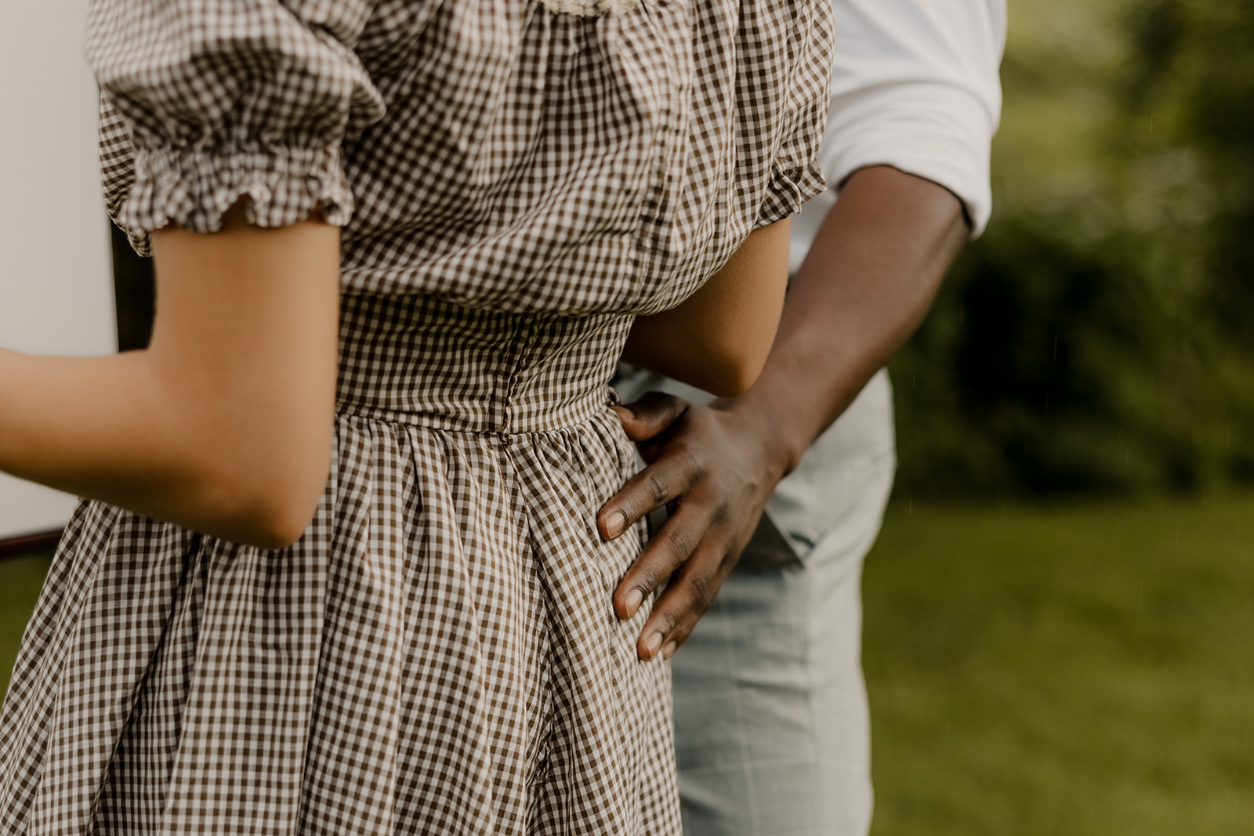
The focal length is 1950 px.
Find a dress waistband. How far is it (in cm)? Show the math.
Position in the image: (474, 365)
Opposite edges: (342, 357), (612, 372)
Apparent span = √((612 - 342)² + (372 - 357)²) = 270 px
True span ≈ 17.0 cm
Depth = focal length × true span / apparent span = 1950 × 17.0 / 270 = 122.8 cm
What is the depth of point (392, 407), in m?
1.207
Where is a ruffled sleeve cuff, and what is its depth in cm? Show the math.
Position in the image: (229, 183)
Opposite edges: (123, 200), (346, 181)
Apparent span = √((346 - 123)² + (200 - 181)²) = 224 px
True span ≈ 11.8 cm
Depth = focal length × true span / apparent span = 1950 × 11.8 / 224 = 102.7 cm
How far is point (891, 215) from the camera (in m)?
1.764
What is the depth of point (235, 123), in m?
1.026
